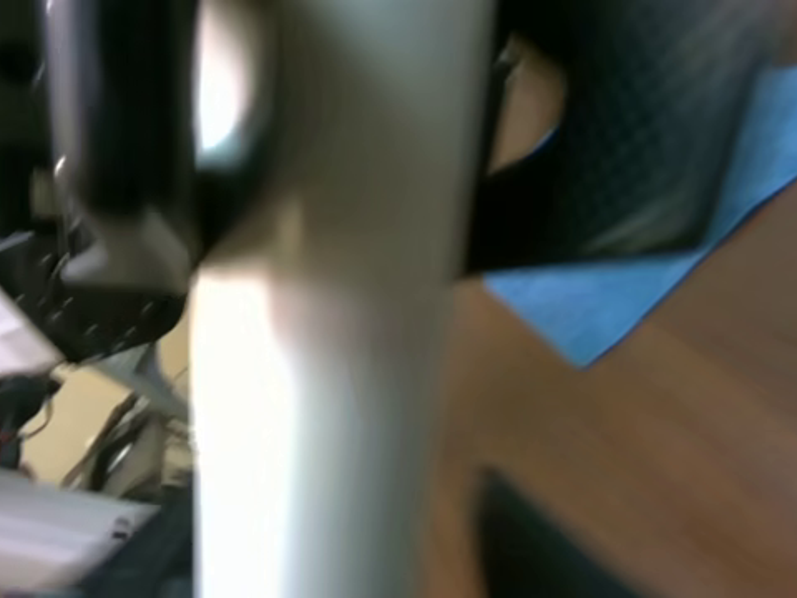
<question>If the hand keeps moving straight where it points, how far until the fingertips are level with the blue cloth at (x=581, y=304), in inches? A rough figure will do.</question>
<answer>~14 in</answer>
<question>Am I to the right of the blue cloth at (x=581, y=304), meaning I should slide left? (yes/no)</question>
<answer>No</answer>
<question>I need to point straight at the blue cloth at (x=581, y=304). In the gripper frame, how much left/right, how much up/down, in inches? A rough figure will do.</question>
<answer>8 in right; 6 in down</answer>
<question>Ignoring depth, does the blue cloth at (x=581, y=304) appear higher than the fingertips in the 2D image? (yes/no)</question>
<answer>Yes</answer>
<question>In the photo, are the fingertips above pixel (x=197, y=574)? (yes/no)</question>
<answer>Yes</answer>
